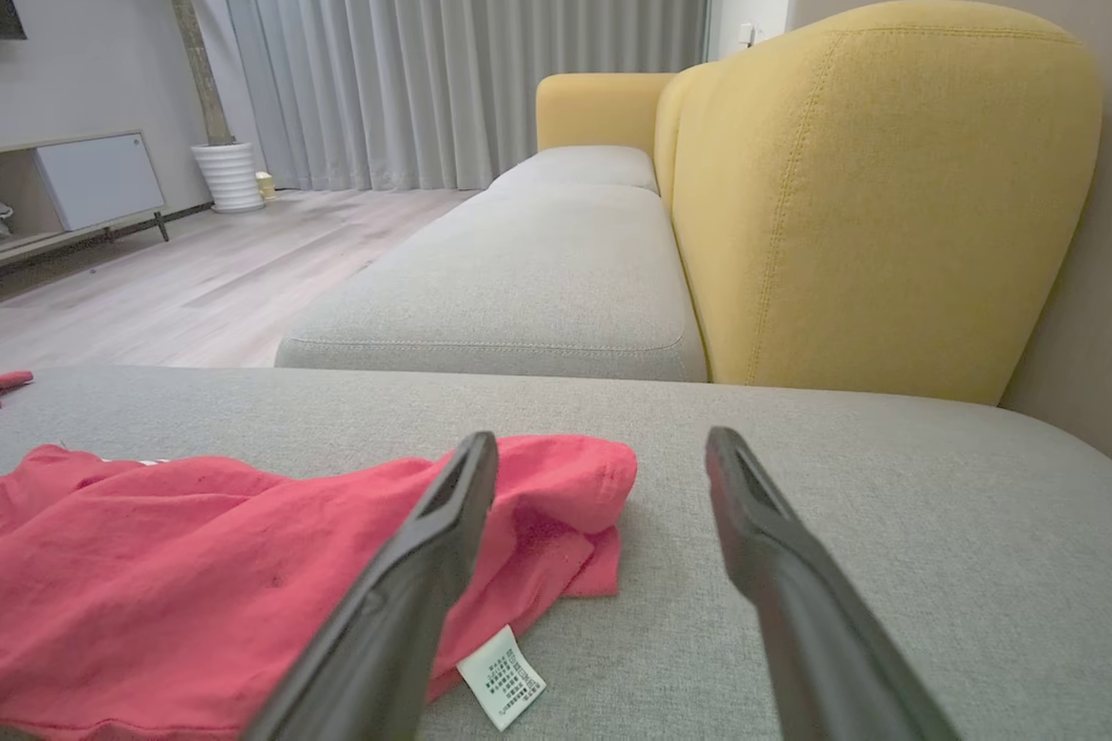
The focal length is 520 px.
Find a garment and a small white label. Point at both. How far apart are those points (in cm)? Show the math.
Garment: at (143, 590), depth ≈ 19.8 cm
Small white label: at (502, 679), depth ≈ 21.4 cm
Gap across the image ≈ 14.5 cm
Depth gap = 21.4 - 19.8 = 1.6 cm
Total distance = √(gap across the image² + depth gap²) = √(14.5² + 1.6²) = 14.6 cm
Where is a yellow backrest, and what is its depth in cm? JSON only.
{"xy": [881, 171], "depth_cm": 45.0}
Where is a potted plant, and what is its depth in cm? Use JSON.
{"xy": [222, 156], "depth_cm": 290.6}
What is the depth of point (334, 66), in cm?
333.7
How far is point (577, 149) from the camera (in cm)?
244.5
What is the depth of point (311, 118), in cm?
350.4
